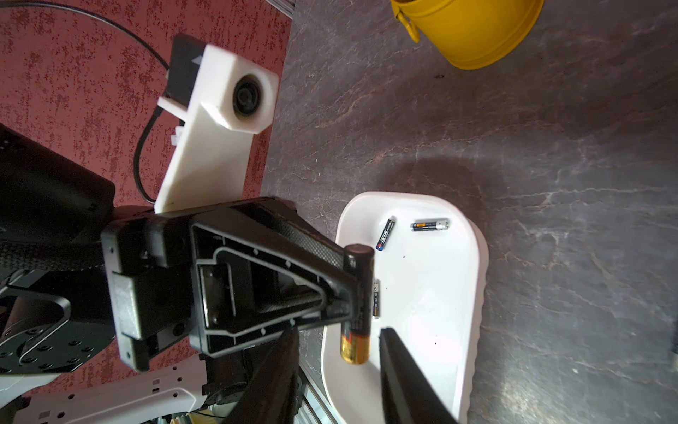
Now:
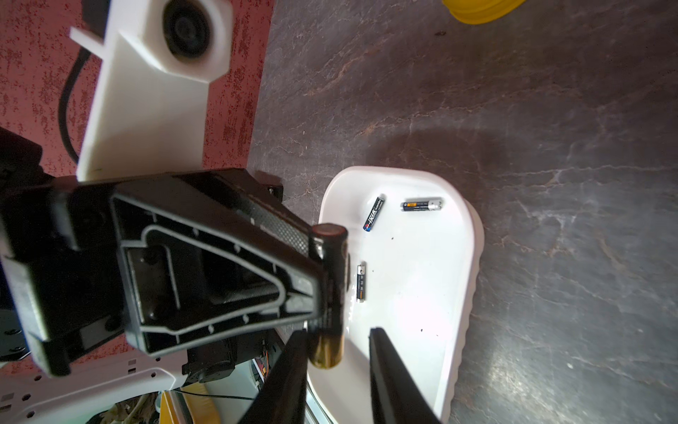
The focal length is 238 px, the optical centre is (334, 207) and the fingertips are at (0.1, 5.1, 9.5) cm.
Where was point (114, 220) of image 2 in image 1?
[192, 243]
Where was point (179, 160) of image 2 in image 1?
[226, 193]
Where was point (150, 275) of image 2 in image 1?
[215, 287]
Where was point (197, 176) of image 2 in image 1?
[246, 207]
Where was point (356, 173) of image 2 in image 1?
[369, 198]
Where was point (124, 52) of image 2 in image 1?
[201, 116]
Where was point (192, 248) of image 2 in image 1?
[248, 265]
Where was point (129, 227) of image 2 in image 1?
[202, 249]
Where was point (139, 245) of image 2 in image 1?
[211, 262]
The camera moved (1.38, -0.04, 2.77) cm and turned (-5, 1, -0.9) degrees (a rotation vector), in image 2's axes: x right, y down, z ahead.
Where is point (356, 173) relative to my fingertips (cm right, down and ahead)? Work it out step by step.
Same point in image 1: (369, 198)
Lens distortion: small
Corrected for the turn = (369, 198) rotated by (5, -1, 0.9) degrees = (365, 178)
Disparity in x = 365 − 356 = 9 px, too small to triangulate
Estimated depth ≈ 24.3 cm
Right of the camera ≈ 2.2 cm
Down from the camera ≈ -3.2 cm
From the fingertips = (right, down, depth) − fingertips = (2.2, -3.2, 24.3) − (0.1, 5.1, 9.5) = (2.1, -8.3, 14.8) cm
Between the fingers? no
